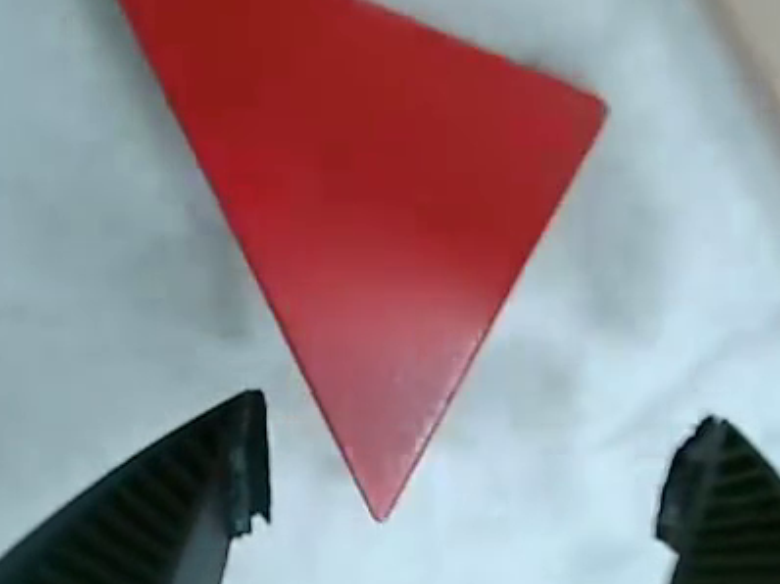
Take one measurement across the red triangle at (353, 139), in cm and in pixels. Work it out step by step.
True span ≈ 4.2 cm
Edge pixels: (220, 205), (512, 61)
Apparent span = √((512 − 220)² + (205 − 61)²) = 326 px
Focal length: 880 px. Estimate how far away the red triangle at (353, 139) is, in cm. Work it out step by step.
Depth = focal length × true span ÷ apparent span = 880 × 4.2 ÷ 326 = 11.3 cm
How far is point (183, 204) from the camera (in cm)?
12.5
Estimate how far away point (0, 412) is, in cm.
14.0
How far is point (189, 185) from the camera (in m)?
0.124
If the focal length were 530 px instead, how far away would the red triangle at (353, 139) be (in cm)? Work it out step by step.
Depth = focal length × true span ÷ apparent span = 530 × 4.2 ÷ 326 = 6.8 cm
